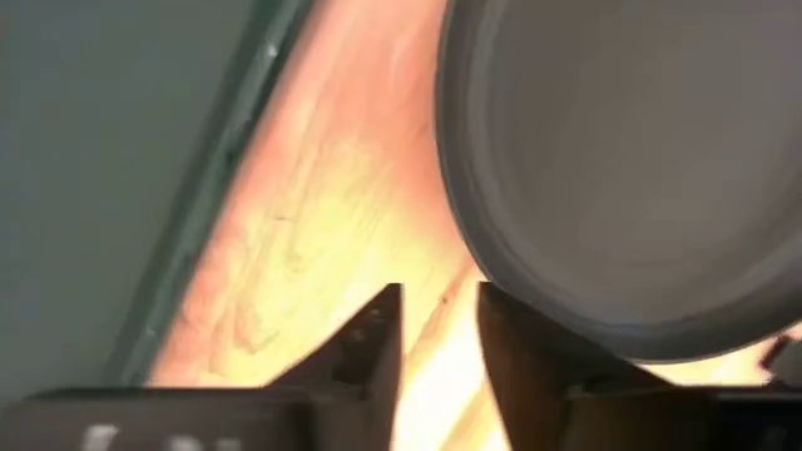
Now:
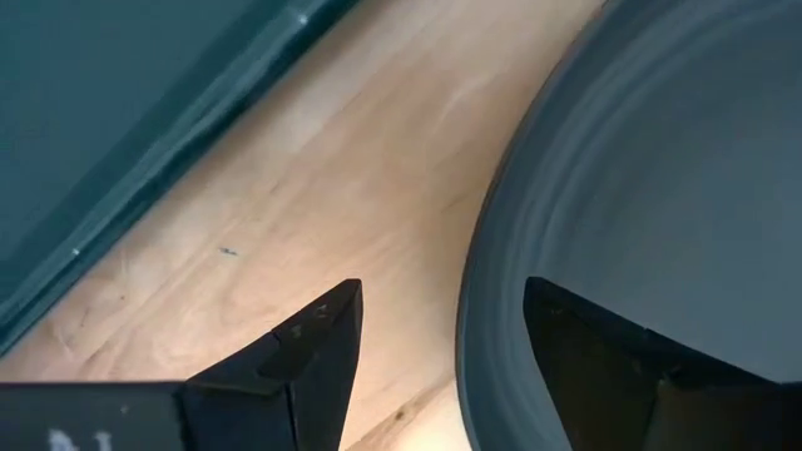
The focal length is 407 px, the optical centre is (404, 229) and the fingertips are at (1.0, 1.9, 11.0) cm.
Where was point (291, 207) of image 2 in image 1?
[313, 171]
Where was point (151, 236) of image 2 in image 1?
[227, 227]
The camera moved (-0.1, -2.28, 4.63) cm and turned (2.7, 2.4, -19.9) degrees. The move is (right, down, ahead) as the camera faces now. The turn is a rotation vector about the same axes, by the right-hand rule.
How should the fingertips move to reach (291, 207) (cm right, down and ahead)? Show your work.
In image 1: (313, 171)
Lens distortion: small
Corrected for the turn = (313, 171) rotated by (-2.7, -2.4, 19.9) degrees = (318, 159)
Parallax in y = 159 - 207 = -48 px
Pixels from centre = 159 - 229 = -70 px
Depth = (focal length × move down - pixels from centre × move ahead) / parallax = (407 × (-2.28) - (-70) × 4.63) / (-48) = (-927.96 - (-324.1)) / (-48) = -603.86 / (-48) = 12.6 cm
Right of the camera = (x - centre x) × depth / focal length = (291 - 404) × 12.6 / 407 = -3.5 cm
Down from the camera = (y - centre y) × depth / focal length = (207 - 229) × 12.6 / 407 = -0.7 cm
From the fingertips = (right, down, depth) - fingertips = (-3.5, -0.7, 12.6) - (1.0, 1.9, 11.0) = (-4.5, -2.6, 1.6) cm
Would the fingertips close on that exact spot? no
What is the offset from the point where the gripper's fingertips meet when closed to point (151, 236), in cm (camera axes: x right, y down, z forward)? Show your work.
In image 1: (227, 227)
Lens distortion: small
Corrected for the turn = (227, 227) rotated by (-2.7, -2.4, 19.9) degrees = (215, 182)
Parallax in x = 215 - 151 = 64 px
Pixels from centre = 215 - 404 = -189 px
Depth = (focal length × move right - pixels from centre × move ahead) / parallax = (407 × (-0.1) - (-189) × 4.63) / 64 = (-40.7 - (-875.07)) / 64 = 834.37 / 64 = 13.0 cm
Right of the camera = (x - centre x) × depth / focal length = (151 - 404) × 13.0 / 407 = -8.1 cm
Down from the camera = (y - centre y) × depth / focal length = (236 - 229) × 13.0 / 407 = 0.2 cm
From the fingertips = (right, down, depth) - fingertips = (-8.1, 0.2, 13.0) - (1.0, 1.9, 11.0) = (-9.1, -1.7, 2.0) cm
Would the fingertips close on that exact spot? no
